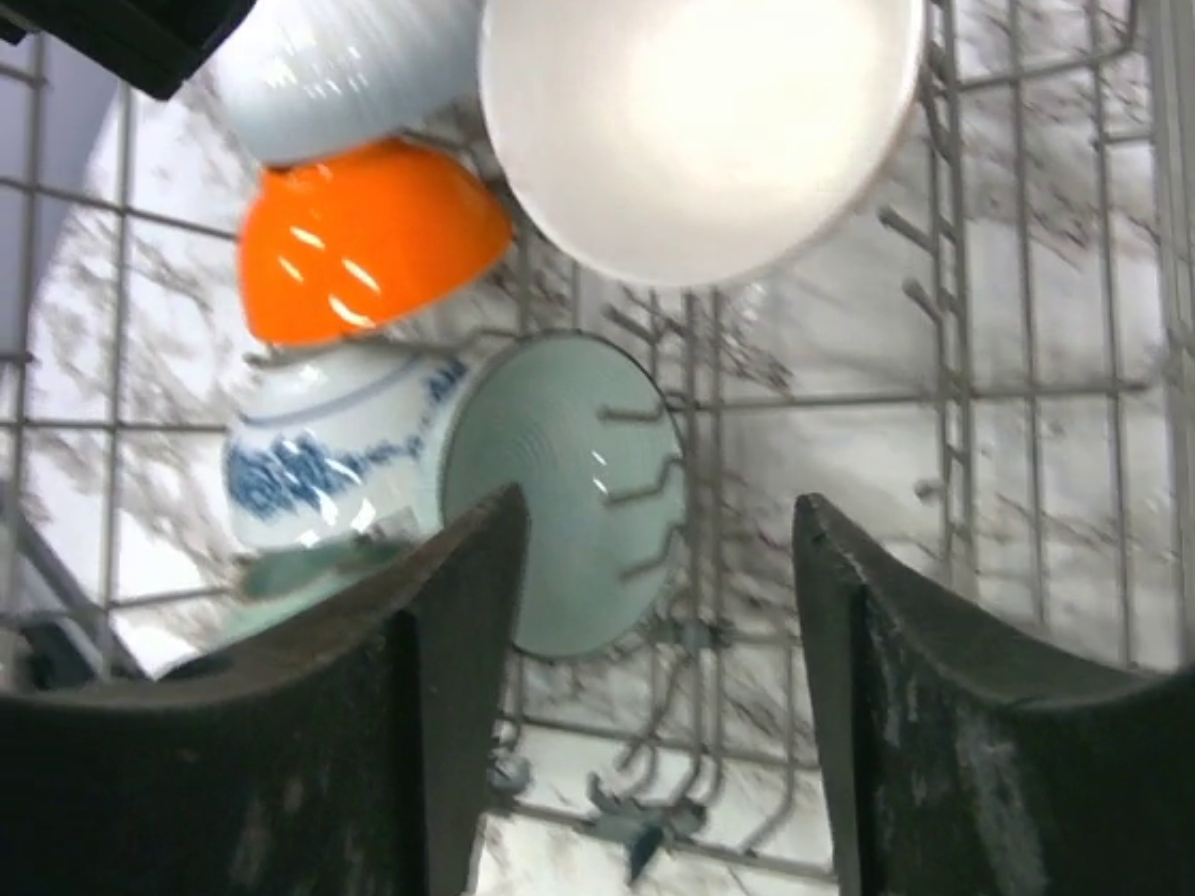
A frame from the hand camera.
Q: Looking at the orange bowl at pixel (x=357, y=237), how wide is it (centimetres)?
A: 6.9 cm, roughly.
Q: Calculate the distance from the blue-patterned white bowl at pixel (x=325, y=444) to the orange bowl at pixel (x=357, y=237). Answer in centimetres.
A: ~7.9 cm
